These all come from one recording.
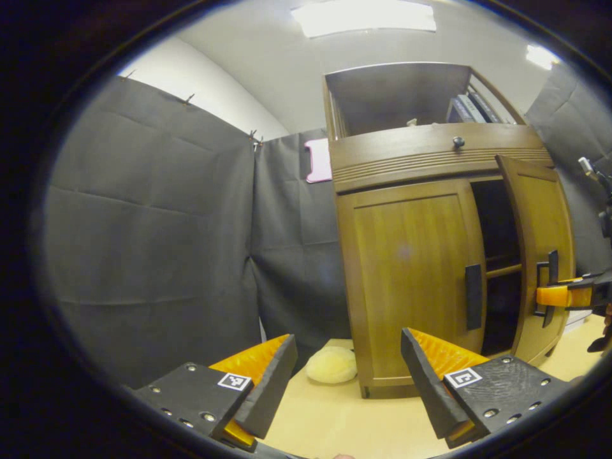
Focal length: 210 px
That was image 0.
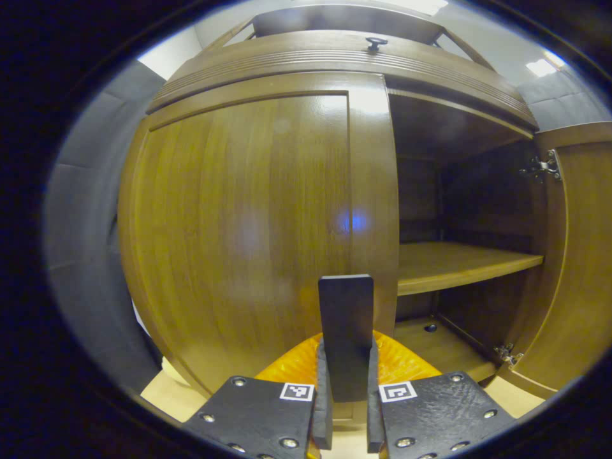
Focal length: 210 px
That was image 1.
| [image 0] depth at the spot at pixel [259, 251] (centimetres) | 80.2 |
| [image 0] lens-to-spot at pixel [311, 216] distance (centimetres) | 75.1 |
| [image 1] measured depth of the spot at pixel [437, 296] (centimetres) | 54.1 |
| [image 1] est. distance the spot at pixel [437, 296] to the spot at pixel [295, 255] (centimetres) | 61.7 |
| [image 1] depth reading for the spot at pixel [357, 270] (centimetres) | 16.5 |
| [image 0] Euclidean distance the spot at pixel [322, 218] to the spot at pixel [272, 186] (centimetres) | 25.9 |
